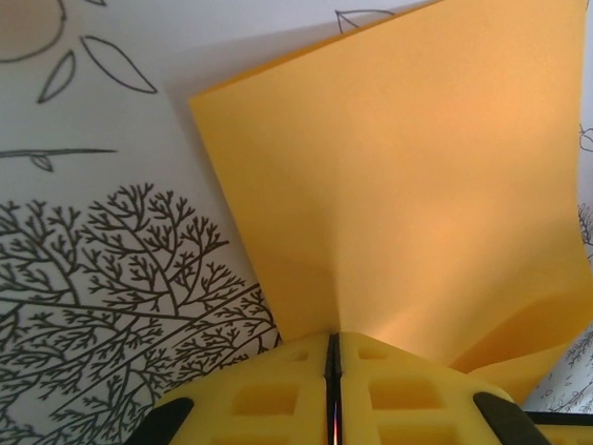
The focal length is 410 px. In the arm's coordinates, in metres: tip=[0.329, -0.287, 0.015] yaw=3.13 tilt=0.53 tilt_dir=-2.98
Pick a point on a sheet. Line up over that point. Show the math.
Sheet: at (406, 158)
Where the gripper would land: (332, 349)
Error right in the picture ≈ 0.018 m
Error up in the picture ≈ 0.043 m
Picture right, in the arm's axes = (cos(yaw), sin(yaw)) = (cos(3.13), sin(3.13)) = (-1.000, 0.012)
Picture up, in the arm's axes = (-sin(yaw), cos(yaw)) = (-0.012, -1.000)
Move = error right × picture right + error up × picture up = 0.018 × (-1.000, 0.012) + 0.043 × (-0.012, -1.000) = (-0.019, -0.043) m
New position = tip + move = (0.329, -0.287) + (-0.019, -0.043) = (0.310, -0.330) m
Length of the move = √((-0.019)² + (-0.043)²) = 0.047 m
Lined up to begin with (within 0.02 m)? 0.047 ≥ 0.02, so no
